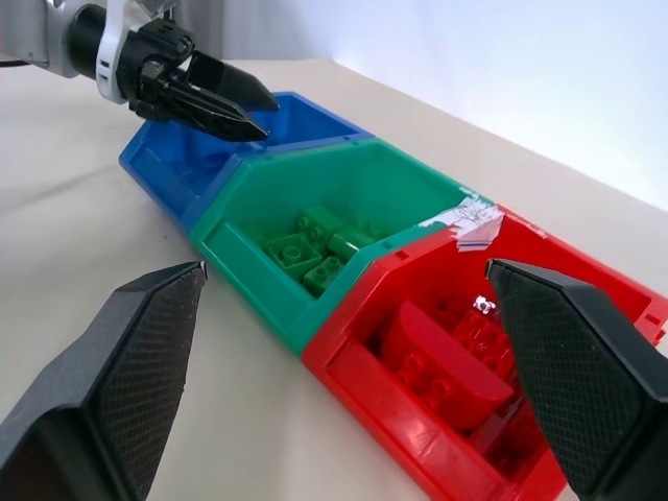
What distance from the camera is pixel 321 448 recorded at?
206 millimetres

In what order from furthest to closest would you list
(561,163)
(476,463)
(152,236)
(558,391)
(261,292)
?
(561,163) → (152,236) → (261,292) → (476,463) → (558,391)

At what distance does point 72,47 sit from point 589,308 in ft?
1.056

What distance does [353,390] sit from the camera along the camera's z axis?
209 mm

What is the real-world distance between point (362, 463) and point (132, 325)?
0.563 ft

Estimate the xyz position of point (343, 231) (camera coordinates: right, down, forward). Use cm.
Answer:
(1.1, -1.3, 30.7)

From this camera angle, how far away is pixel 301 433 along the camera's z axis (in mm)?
211

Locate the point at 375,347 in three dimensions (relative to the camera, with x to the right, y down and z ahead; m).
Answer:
(0.026, 0.055, 0.234)

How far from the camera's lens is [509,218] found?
278mm

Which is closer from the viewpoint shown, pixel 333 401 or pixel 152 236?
pixel 333 401

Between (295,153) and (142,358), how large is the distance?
0.235 metres

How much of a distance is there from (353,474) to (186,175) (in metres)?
0.274

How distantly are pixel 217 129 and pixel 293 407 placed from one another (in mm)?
187

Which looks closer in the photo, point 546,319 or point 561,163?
point 546,319

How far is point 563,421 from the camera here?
0.072 m

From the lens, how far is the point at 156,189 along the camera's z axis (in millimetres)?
310

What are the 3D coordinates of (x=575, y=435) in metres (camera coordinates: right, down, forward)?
(0.042, 0.032, 0.069)

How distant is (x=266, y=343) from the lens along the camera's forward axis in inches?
9.96

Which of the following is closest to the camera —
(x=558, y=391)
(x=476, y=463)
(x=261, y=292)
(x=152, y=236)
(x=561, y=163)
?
(x=558, y=391)

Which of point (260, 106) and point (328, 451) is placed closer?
point (328, 451)

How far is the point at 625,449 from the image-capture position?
0.195ft

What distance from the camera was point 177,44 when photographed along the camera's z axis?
26.9 centimetres

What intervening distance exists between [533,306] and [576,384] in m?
0.018
